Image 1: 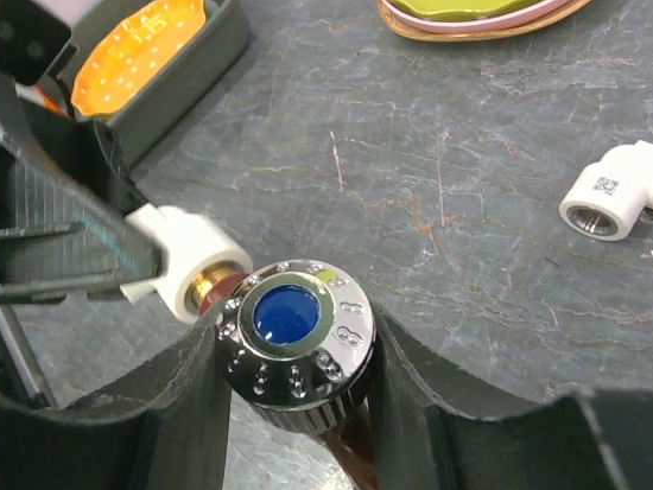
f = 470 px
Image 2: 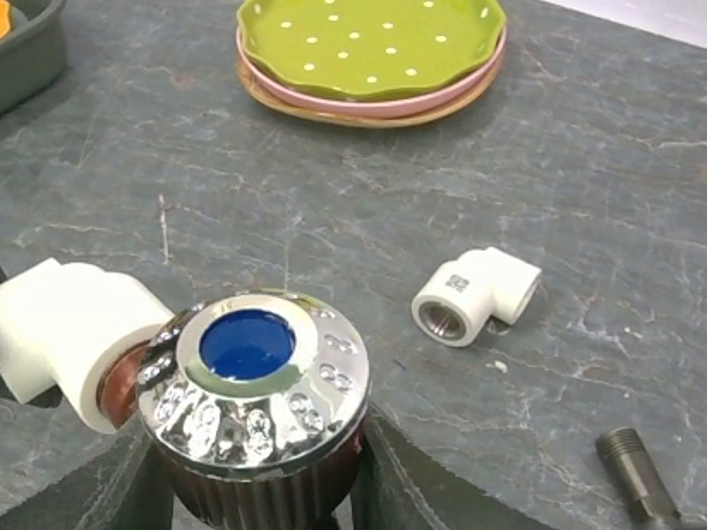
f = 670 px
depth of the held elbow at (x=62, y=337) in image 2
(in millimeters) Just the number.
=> 166
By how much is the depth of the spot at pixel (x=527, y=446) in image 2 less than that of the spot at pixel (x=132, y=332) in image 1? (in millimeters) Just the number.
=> 54
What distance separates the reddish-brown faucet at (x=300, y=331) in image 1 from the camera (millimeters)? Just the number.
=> 105
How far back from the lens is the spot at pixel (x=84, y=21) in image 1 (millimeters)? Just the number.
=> 592
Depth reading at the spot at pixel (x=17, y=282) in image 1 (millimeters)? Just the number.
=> 180
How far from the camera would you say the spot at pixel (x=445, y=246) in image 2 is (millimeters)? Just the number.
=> 424
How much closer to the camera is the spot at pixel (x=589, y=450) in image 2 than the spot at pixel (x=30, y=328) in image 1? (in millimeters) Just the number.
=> 109
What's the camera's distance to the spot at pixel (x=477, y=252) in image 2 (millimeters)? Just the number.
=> 379
